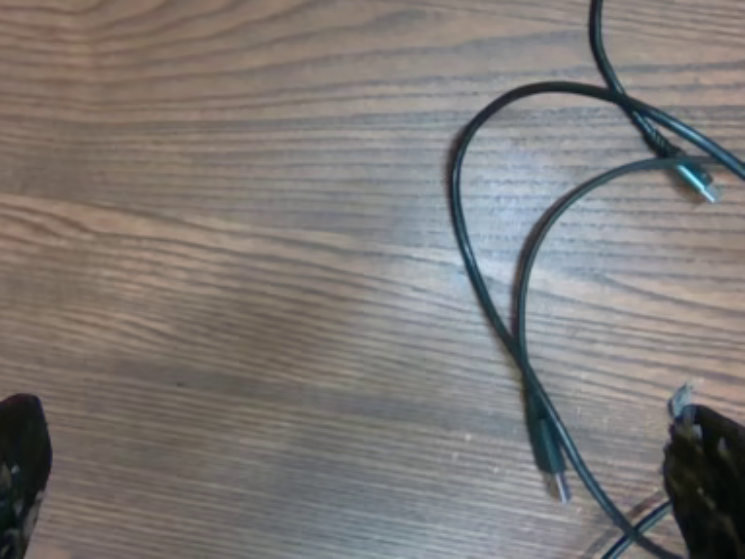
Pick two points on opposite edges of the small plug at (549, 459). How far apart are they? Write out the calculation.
Real span ≈ 5.2 cm
Edge pixels: (525, 394), (565, 502)
Span in pixels = √((565 − 525)² + (502 − 394)²) = 115 px
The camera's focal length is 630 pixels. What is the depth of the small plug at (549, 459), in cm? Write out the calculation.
Depth = focal length × real span / span in pixels = 630 × 5.2 / 115 = 28.5 cm
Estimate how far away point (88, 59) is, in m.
0.322
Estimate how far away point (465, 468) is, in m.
0.294
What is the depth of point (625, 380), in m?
0.296
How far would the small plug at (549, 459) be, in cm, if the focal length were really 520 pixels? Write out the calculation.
Depth = focal length × real span / span in pixels = 520 × 5.2 / 115 = 23.5 cm
